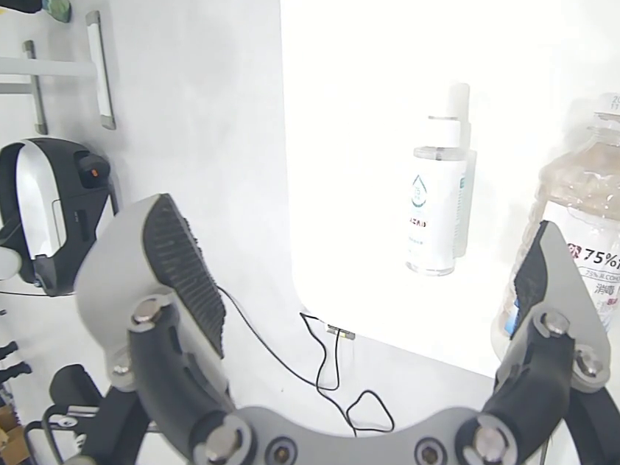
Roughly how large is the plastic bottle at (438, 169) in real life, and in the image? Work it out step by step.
True span ~ 13.0 cm
Opposite edges: (429, 274), (445, 100)
Span in pixels = sqrt((445 - 429)**2 + (274 - 100)**2) = 175 px
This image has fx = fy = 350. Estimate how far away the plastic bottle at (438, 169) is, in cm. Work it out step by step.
Depth = focal length * true span / span in pixels = 350 * 13.0 / 175 = 26.0 cm
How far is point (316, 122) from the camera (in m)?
0.324
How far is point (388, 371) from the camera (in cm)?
113.1
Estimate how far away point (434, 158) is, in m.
0.250
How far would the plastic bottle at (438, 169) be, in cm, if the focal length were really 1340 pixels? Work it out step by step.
Depth = focal length * true span / span in pixels = 1340 * 13.0 / 175 = 99.5 cm
